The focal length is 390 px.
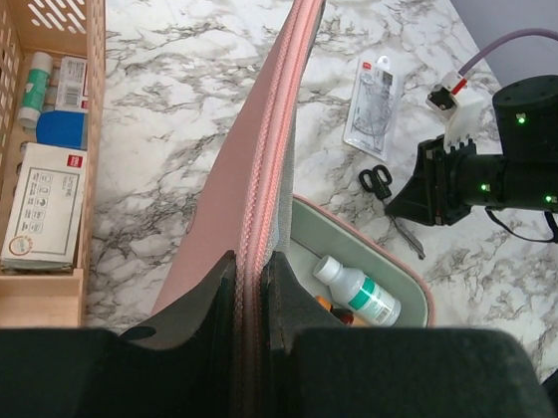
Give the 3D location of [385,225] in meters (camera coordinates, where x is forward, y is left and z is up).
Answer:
(0.532, -0.144, -0.022)

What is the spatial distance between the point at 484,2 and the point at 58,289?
2.921ft

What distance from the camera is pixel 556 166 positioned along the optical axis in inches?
13.70

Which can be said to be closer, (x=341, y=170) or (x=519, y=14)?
(x=341, y=170)

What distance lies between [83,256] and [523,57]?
32.67 inches

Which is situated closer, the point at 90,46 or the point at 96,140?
the point at 90,46

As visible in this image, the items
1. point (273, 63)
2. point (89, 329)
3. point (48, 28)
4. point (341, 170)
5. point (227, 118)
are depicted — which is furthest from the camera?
point (341, 170)

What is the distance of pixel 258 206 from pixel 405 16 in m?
0.723

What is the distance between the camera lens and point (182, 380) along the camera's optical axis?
0.051 metres

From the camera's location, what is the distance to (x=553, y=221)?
41.3 cm

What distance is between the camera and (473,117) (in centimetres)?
42.8

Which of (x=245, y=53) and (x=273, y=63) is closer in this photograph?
(x=273, y=63)

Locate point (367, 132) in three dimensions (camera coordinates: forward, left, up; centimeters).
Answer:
(57.5, -12.9, 11.2)

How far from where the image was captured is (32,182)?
0.340 metres

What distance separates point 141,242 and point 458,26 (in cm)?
73.6

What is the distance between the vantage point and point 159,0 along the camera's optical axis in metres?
0.512

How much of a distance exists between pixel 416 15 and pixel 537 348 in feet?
1.965

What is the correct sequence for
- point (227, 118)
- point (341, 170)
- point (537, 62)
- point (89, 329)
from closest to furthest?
point (89, 329)
point (227, 118)
point (341, 170)
point (537, 62)

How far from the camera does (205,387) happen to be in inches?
2.70

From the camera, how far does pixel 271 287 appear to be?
104 mm

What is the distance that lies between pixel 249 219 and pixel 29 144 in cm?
32.1

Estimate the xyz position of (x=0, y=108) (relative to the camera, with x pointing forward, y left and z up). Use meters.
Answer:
(0.342, 0.249, 0.090)

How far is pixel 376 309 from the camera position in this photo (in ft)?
1.389
